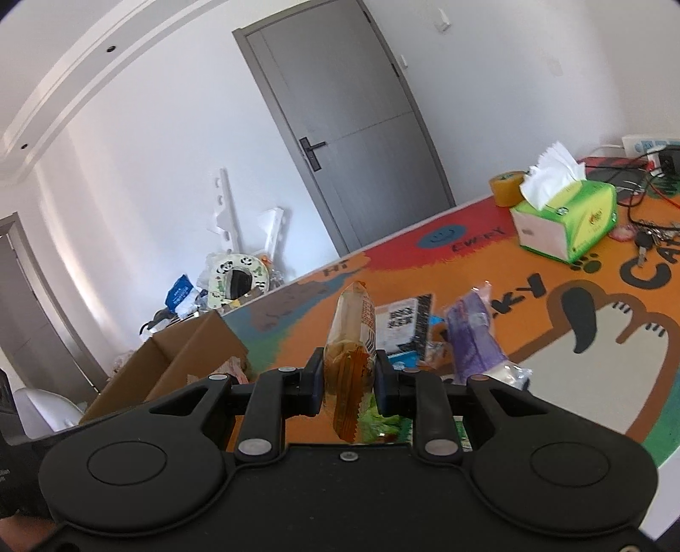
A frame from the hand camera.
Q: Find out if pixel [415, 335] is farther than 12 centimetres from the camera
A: Yes.
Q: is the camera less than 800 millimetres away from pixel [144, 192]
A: No.
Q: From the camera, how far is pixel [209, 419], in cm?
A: 6.7 centimetres.
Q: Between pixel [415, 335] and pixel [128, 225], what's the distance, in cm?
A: 236.0 centimetres.
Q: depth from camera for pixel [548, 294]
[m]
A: 0.285 metres.
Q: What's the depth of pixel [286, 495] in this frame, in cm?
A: 4.4 centimetres.
